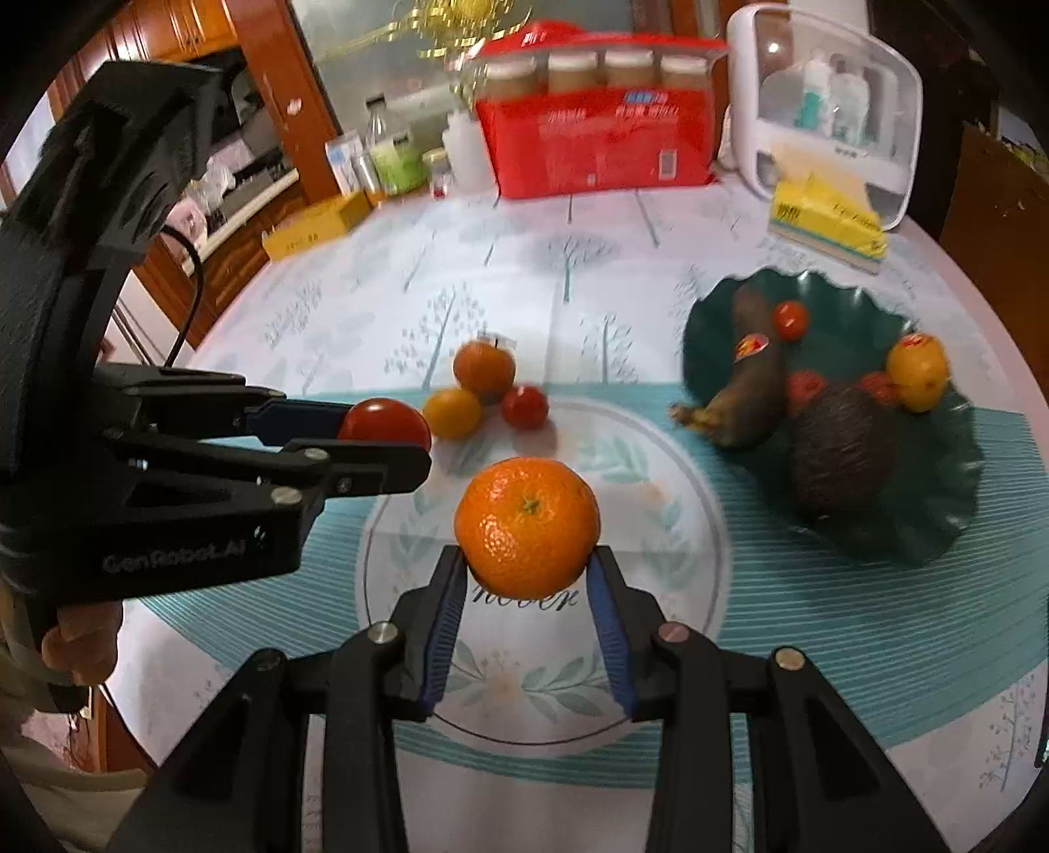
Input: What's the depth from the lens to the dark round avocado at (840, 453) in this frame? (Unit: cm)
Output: 14.2
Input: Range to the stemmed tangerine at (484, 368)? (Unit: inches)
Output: 9.2
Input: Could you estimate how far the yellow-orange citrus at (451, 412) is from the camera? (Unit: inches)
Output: 8.9
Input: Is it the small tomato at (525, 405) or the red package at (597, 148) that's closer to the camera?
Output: small tomato
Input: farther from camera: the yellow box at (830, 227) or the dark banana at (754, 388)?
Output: yellow box
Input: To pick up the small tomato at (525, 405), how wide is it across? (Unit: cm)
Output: 2.8
